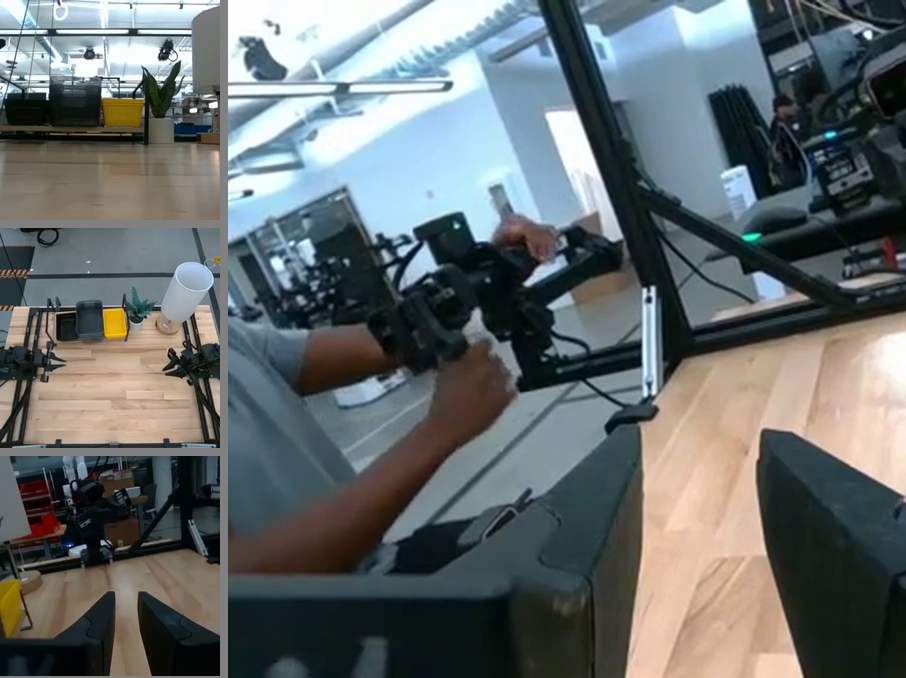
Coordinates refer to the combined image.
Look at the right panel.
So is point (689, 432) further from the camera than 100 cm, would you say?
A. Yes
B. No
B
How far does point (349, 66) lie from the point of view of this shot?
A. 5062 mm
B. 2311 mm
A
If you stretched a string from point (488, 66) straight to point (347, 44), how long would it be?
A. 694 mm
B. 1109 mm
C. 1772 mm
B
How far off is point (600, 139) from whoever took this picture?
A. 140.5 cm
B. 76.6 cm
B
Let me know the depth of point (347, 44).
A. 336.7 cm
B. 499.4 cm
B
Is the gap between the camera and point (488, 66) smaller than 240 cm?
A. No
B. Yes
A
